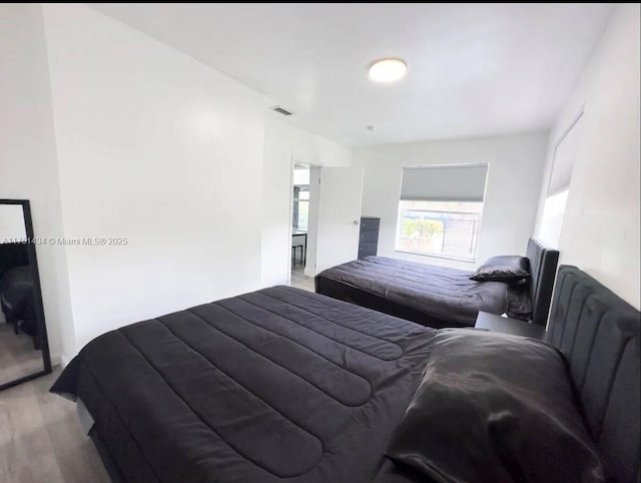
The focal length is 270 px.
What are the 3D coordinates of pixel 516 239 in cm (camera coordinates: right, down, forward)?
(266, -2, 360)

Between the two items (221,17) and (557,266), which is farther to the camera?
(557,266)

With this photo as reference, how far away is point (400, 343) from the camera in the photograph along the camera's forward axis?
1.37 meters

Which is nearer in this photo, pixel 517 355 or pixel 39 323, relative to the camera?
pixel 517 355

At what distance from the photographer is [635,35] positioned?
43 centimetres

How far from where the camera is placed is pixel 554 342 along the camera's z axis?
47.5 inches

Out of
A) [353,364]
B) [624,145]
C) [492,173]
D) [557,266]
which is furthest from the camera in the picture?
[492,173]

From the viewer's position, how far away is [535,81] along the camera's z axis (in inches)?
79.0

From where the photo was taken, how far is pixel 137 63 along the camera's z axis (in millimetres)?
1794

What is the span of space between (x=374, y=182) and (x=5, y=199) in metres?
4.27

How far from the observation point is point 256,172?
9.03ft

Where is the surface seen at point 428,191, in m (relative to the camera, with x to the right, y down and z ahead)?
(1.73, -0.80, 4.25)

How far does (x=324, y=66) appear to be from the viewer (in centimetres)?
202

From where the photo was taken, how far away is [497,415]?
2.20 feet

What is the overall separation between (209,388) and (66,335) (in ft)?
5.37

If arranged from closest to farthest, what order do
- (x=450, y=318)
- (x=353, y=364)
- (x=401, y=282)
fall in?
(x=353, y=364) < (x=450, y=318) < (x=401, y=282)

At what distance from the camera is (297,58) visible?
1.92 m

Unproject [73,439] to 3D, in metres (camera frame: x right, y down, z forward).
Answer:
(-1.30, 1.04, 1.40)

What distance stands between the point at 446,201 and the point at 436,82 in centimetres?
226

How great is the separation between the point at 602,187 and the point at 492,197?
3103mm

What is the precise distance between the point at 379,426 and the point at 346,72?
2284 millimetres

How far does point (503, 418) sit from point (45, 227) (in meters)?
2.62

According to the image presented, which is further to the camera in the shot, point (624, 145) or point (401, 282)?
point (401, 282)
